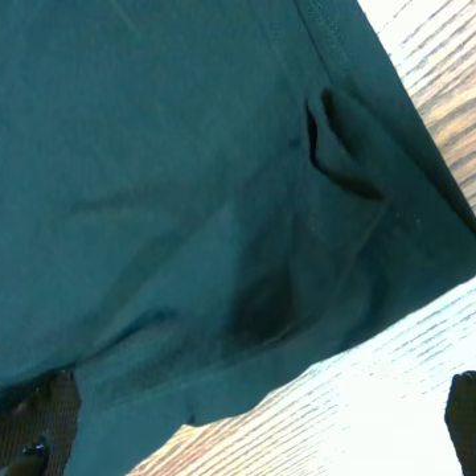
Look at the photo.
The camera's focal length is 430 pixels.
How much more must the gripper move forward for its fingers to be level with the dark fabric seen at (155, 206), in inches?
~5.4 inches
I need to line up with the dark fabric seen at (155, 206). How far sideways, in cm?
Left 5.6 centimeters
